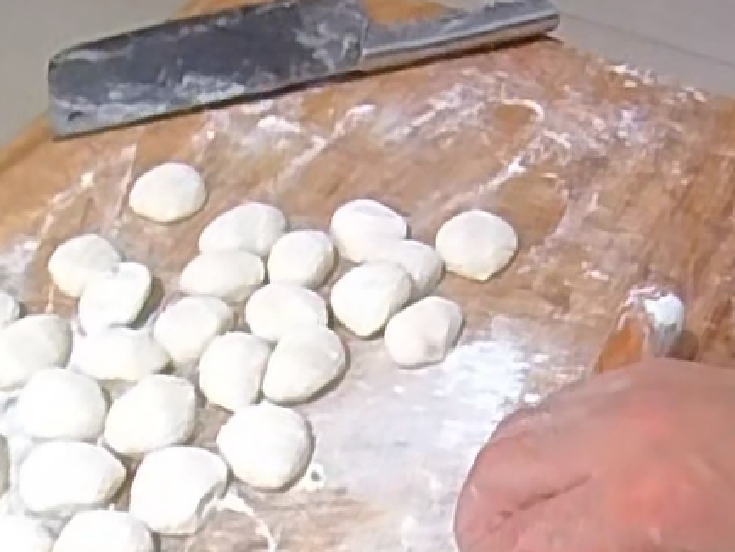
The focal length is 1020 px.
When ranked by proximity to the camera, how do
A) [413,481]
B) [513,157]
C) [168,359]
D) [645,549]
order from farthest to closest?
[513,157]
[168,359]
[413,481]
[645,549]

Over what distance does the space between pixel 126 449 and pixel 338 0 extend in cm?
31.8

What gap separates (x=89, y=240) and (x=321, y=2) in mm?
219

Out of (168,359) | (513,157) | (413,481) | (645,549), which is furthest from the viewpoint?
(513,157)

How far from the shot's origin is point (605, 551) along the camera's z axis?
0.291 m

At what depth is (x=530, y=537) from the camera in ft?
0.987

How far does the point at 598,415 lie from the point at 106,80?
0.386m

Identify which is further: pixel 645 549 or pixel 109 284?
pixel 109 284

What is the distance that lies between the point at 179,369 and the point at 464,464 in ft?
0.428

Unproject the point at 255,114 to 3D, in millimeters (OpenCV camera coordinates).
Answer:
(-61, -89, 568)

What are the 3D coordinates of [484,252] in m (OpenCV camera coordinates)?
(0.055, -0.011, 0.475)

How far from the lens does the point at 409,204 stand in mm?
512

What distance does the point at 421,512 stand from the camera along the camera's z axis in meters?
0.397

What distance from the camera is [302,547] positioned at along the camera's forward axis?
0.392 metres

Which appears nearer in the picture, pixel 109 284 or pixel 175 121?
pixel 109 284

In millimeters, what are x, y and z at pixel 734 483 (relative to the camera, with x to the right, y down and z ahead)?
(105, 60, 286)

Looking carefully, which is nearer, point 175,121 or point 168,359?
point 168,359

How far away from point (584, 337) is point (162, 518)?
190 mm

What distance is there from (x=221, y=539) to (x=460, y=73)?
0.300 meters

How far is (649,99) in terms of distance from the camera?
549mm

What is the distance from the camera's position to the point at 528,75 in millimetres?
571

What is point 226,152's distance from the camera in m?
0.549

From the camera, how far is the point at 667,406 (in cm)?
30.8
